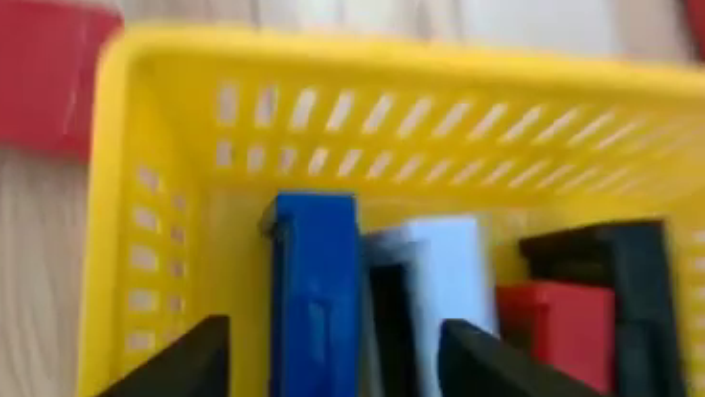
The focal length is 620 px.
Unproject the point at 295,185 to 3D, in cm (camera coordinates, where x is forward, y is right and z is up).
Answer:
(14.7, -1.4, 0.3)

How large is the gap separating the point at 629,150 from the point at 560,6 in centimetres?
6.0

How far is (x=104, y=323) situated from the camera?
8.3 cm

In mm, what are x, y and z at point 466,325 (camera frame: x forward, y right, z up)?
(105, 19, -21)

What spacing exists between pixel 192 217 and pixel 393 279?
0.046 m

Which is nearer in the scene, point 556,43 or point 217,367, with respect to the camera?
point 217,367

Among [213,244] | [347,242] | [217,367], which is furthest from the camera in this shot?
[213,244]

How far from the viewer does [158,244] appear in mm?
107

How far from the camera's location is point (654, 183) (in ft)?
0.510

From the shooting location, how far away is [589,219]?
0.165m

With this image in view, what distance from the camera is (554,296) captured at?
0.124 meters

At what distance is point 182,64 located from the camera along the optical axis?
98 mm

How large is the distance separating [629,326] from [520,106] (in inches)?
1.96

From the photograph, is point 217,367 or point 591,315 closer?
point 217,367

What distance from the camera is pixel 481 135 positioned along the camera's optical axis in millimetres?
125

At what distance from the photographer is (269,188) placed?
0.485 feet

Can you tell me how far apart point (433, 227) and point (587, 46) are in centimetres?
8.8

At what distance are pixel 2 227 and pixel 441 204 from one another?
10.5 cm

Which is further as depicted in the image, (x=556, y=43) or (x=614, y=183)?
(x=556, y=43)

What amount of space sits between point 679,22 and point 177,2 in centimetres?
13.7

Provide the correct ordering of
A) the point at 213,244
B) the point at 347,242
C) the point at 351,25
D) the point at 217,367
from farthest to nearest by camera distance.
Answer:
1. the point at 351,25
2. the point at 213,244
3. the point at 347,242
4. the point at 217,367

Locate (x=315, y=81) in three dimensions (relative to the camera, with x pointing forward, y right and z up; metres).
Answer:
(0.104, -0.006, 0.019)

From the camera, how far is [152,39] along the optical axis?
0.305 ft
